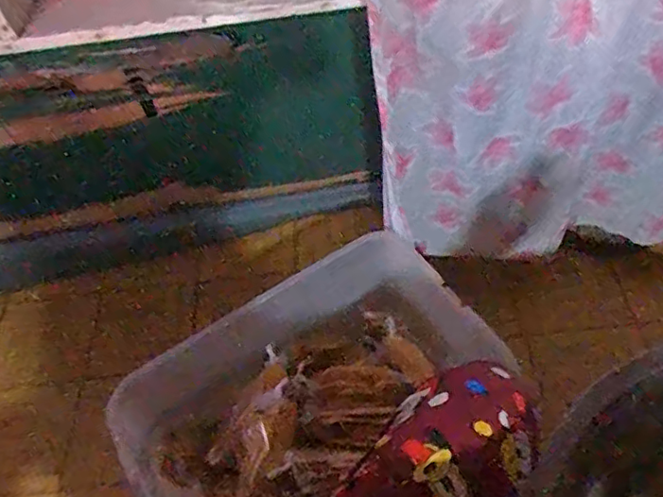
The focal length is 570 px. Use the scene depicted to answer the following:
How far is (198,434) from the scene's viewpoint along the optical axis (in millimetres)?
814

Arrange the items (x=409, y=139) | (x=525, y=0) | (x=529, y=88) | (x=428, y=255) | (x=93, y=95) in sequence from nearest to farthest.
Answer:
(x=525, y=0) < (x=529, y=88) < (x=409, y=139) < (x=93, y=95) < (x=428, y=255)

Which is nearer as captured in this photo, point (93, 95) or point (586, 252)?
point (93, 95)

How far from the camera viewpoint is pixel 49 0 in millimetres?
712

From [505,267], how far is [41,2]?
891 mm

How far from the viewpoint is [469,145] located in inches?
34.62

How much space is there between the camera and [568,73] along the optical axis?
2.543 ft

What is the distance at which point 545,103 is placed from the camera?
31.95 inches

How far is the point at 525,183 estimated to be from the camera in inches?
37.81

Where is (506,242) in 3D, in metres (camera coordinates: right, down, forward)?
(0.339, -0.013, 1.085)

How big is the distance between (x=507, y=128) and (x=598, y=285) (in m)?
0.518

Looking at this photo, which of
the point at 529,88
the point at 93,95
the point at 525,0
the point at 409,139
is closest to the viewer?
the point at 525,0

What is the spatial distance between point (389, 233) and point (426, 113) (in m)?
0.211

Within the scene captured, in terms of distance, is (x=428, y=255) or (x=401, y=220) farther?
(x=428, y=255)

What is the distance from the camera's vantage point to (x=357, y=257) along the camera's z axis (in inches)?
37.28

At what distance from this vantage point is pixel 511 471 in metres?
0.471

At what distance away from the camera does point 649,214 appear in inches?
41.94

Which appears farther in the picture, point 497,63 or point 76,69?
point 76,69

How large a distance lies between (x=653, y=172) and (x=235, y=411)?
82.3cm

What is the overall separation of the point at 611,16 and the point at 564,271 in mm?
595

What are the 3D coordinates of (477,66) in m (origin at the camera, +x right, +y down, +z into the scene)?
(0.194, -0.242, 0.741)

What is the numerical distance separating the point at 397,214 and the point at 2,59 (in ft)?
1.973

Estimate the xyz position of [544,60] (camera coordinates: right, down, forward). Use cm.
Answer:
(29.3, -25.9, 76.1)
